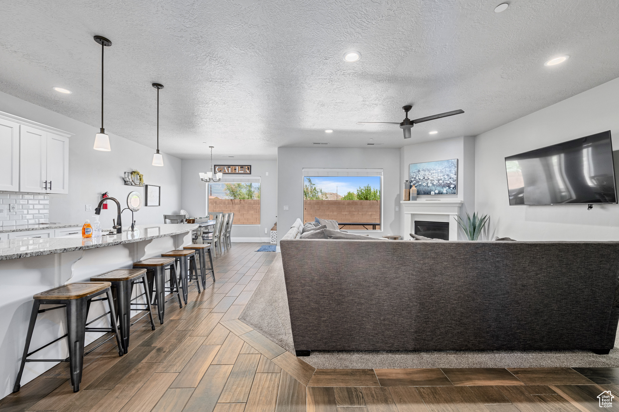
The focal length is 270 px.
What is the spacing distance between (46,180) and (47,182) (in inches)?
1.2

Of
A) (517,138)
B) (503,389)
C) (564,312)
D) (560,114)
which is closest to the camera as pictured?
(503,389)

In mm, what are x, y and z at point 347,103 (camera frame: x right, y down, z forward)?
(494, -1345, 3512)

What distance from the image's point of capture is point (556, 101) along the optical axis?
3395 mm

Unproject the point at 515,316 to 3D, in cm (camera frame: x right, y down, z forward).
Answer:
(145, 78, 189)

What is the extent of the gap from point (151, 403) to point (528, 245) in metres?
2.51

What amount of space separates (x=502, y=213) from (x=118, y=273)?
210 inches

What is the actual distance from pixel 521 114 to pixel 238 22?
4.10m

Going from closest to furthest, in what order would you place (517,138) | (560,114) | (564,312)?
(564,312) < (560,114) < (517,138)

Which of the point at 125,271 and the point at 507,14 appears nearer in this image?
the point at 507,14

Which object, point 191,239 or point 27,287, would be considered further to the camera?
point 191,239

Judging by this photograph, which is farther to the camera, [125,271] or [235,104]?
[235,104]

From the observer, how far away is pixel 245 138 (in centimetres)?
542

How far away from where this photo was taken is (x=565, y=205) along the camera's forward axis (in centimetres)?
334

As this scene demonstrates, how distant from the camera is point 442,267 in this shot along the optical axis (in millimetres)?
1837

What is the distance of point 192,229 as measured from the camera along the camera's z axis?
3453 mm

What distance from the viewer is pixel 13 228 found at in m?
2.98

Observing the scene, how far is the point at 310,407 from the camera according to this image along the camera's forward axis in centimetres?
145

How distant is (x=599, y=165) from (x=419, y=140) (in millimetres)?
3004

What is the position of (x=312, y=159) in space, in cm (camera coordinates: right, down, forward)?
(6, -110, 630)

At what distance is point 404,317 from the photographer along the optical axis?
6.21 ft

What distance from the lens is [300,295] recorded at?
1893 mm

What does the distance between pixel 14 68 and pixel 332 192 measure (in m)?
5.22
